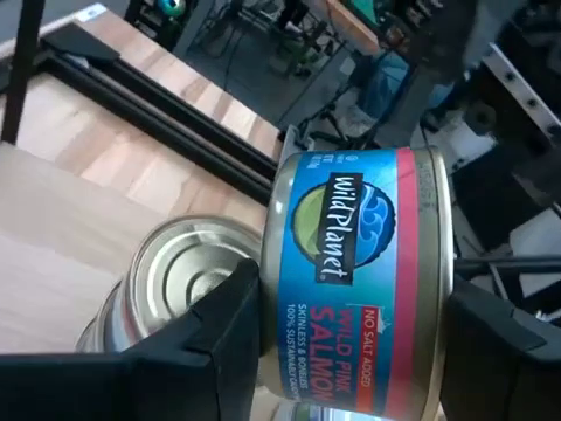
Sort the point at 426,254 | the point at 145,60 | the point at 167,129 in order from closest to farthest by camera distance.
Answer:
the point at 426,254
the point at 167,129
the point at 145,60

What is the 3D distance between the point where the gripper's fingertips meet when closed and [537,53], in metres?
0.20

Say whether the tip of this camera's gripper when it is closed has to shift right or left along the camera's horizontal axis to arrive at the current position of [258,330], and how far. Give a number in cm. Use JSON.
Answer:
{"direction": "left", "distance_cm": 2.1}

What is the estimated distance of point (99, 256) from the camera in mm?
271

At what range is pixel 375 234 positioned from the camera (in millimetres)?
89

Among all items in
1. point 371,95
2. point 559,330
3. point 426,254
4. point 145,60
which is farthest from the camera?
point 371,95

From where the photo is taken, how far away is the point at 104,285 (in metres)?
0.26

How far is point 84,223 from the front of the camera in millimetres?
280

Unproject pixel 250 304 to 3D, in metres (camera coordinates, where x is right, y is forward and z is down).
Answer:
(-0.006, 0.082, 0.020)

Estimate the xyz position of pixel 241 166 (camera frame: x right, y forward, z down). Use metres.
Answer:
(-0.049, 0.486, -0.056)

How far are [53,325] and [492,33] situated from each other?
0.29 metres

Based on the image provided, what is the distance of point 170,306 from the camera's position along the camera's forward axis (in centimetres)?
13.9

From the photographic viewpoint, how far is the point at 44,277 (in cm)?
24.1

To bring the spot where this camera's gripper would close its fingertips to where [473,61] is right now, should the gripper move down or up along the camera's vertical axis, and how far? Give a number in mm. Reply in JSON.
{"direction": "up", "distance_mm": 86}

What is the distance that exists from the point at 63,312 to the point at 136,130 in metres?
0.26

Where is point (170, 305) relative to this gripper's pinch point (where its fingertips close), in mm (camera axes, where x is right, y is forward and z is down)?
(-56, 30, 14)

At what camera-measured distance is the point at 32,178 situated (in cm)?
27.6

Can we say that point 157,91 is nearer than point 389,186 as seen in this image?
No

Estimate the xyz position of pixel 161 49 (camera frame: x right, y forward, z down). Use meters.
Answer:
(-0.175, 0.569, -0.238)

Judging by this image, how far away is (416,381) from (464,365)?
19 mm

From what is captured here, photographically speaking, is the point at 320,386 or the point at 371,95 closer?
the point at 320,386

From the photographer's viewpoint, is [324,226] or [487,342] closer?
[487,342]

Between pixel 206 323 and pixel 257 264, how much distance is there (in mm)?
34

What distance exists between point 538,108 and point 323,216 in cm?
18.9

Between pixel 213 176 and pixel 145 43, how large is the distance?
242mm

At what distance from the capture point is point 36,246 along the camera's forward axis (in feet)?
0.82

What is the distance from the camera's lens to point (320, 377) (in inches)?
3.73
